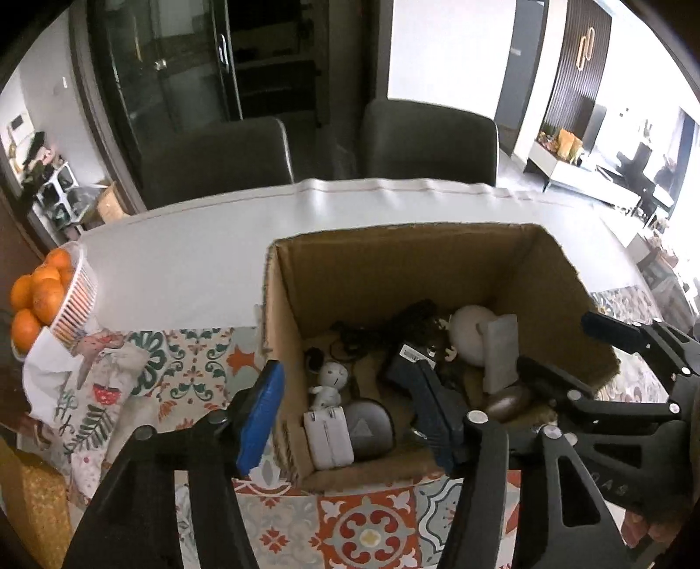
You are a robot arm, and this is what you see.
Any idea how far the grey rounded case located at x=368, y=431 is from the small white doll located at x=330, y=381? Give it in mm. 60 mm
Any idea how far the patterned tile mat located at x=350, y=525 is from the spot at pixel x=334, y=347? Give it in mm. 189 mm
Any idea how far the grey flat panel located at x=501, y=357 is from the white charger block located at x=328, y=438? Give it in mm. 186 mm
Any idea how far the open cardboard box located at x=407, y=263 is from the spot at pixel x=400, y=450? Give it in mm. 173 mm
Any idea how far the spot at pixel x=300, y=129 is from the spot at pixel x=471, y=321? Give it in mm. 2702 mm
